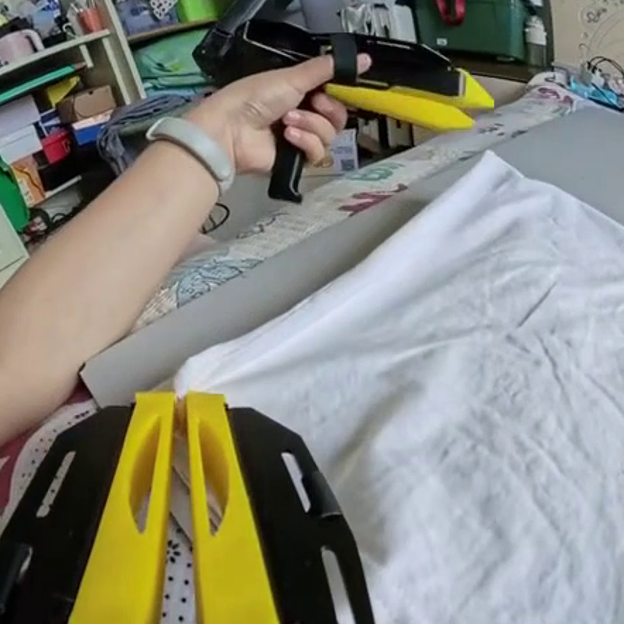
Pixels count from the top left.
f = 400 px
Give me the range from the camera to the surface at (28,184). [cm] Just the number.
146.8
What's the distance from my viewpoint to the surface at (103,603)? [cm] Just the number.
4.6
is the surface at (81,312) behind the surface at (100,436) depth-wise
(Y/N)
Y.
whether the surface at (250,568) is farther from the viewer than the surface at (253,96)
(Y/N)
N.
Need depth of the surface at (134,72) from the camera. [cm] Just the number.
146.9
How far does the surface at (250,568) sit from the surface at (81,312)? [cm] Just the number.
20.0
